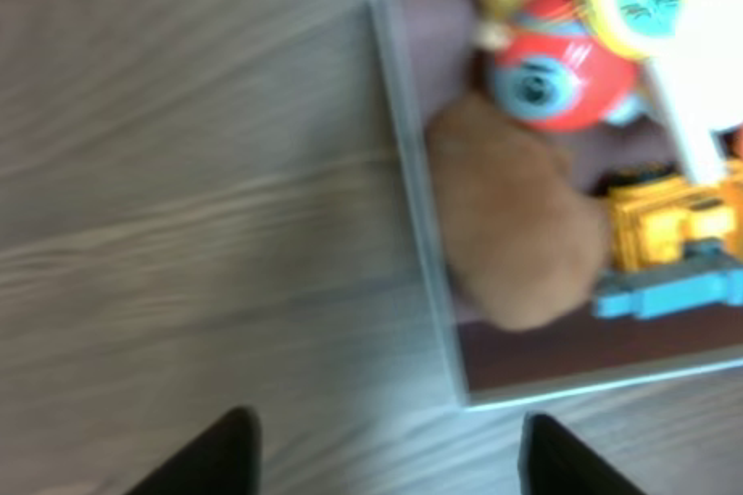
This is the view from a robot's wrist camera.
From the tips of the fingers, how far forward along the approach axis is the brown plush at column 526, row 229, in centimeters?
12.2 centimeters

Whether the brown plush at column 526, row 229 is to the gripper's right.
Yep

